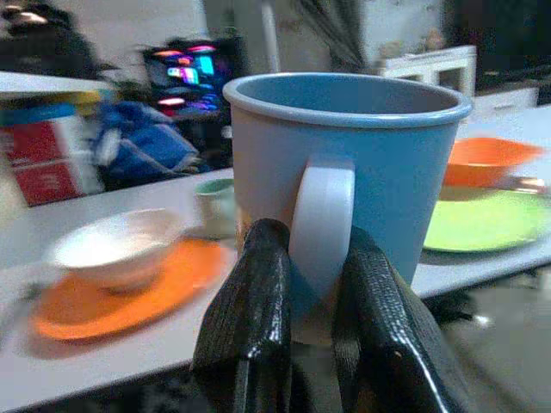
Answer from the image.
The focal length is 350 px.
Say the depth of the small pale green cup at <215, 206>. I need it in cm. Close to 50.2 centimeters.
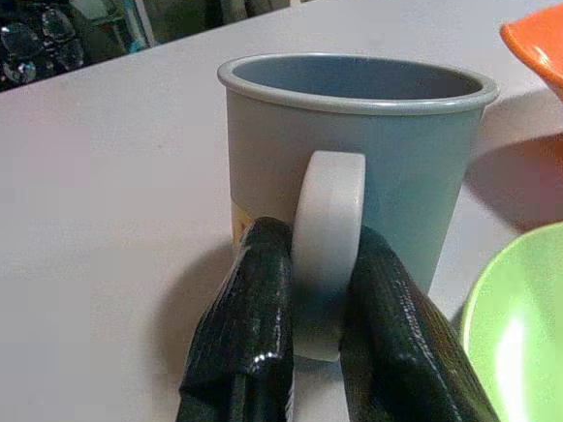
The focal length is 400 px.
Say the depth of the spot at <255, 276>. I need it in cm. Close to 6.8 centimeters.
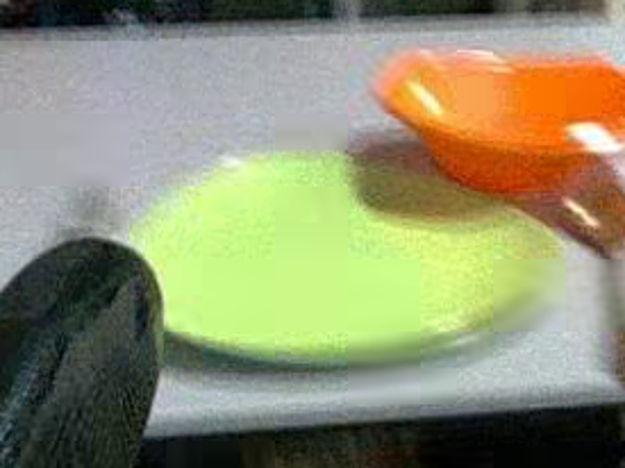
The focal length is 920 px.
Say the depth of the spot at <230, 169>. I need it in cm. Close to 57.4 centimeters.
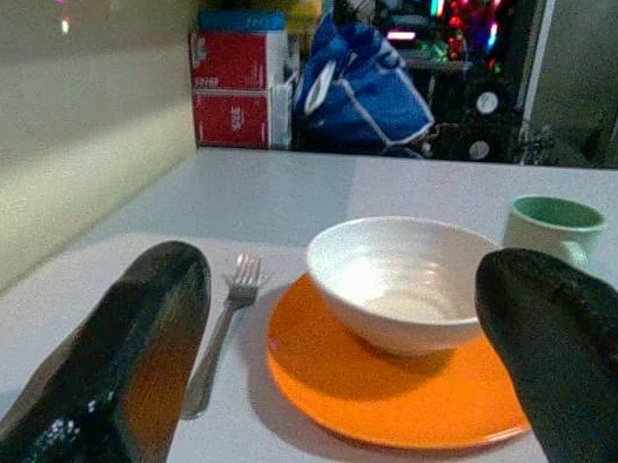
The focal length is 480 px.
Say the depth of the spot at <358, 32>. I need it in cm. Close to 88.3 centimeters.
